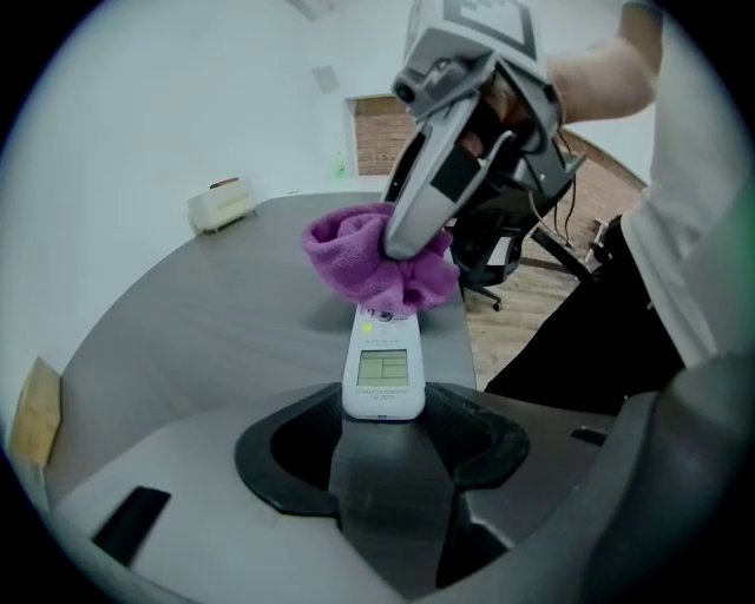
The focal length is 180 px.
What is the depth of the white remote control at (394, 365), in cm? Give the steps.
Real span ≈ 4.7 cm
Edges: (345, 361), (423, 368)
Apparent span = √((423 − 345)² + (368 − 361)²) = 78 px
Distance from the camera = focal length × real span ÷ apparent span = 180 × 4.7 ÷ 78 = 10.8 cm
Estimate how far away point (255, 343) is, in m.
0.14
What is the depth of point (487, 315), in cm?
108.1
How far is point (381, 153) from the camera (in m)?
1.28
